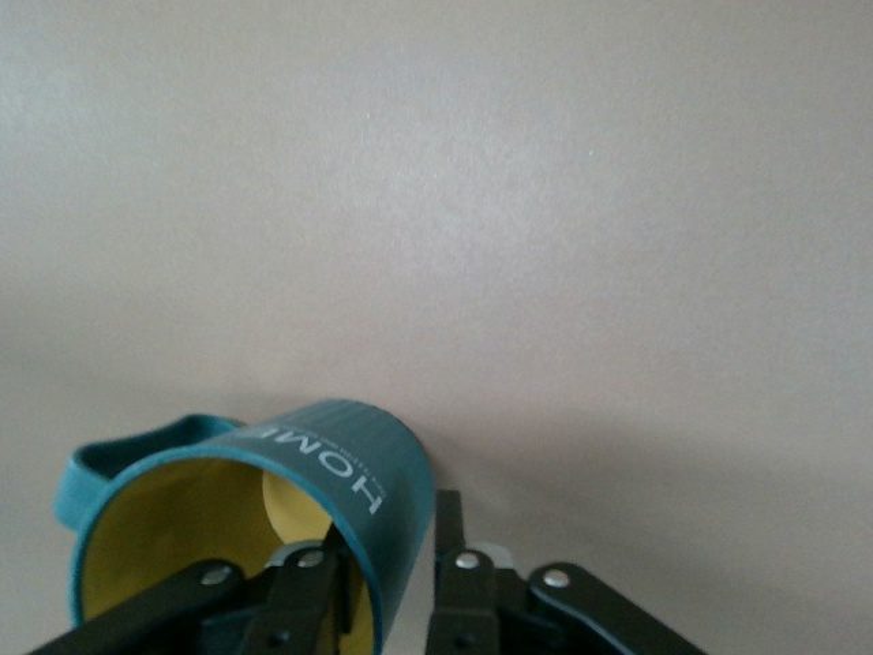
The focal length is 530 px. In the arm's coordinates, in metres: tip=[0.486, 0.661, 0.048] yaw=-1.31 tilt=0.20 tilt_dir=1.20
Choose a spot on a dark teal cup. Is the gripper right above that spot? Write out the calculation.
Dark teal cup: pixel (329, 457)
Going straight down, the gripper lands at: (405, 521)
Offset right in the image ~ -0.017 m
Offset up in the image ~ 0.023 m
Image right, in the arm's axes = (cos(yaw), sin(yaw)) = (cos(-1.31), sin(-1.31)) = (0.258, -0.966)
Image up, in the arm's axes = (-sin(yaw), cos(yaw)) = (0.966, 0.258)
Move = offset right * image right + offset up * image up = -0.017 * (0.258, -0.966) + 0.023 * (0.966, 0.258) = (0.018, 0.022) m
Target = tip + move = (0.486, 0.661) + (0.018, 0.022) = (0.504, 0.683) m
Length of the move = sqrt(0.018**2 + 0.022**2) = 0.028 m
Lined up (within 0.02 m)? 0.028 >= 0.02, so no
